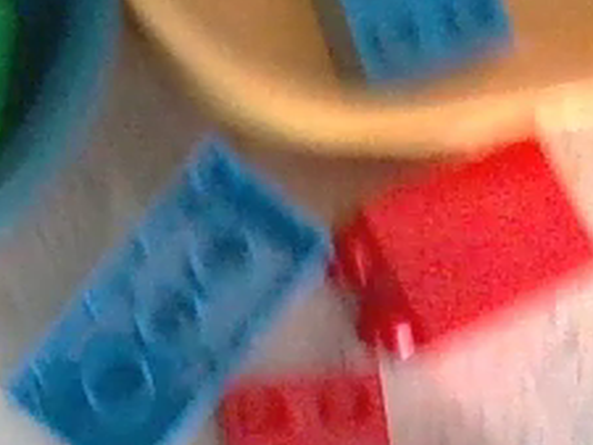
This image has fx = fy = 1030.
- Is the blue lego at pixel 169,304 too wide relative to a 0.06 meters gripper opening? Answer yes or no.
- No.
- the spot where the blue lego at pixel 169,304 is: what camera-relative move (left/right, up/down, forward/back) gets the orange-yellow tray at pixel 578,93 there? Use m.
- Left by 0.064 meters, then down by 0.034 meters, then forward by 0.038 meters.
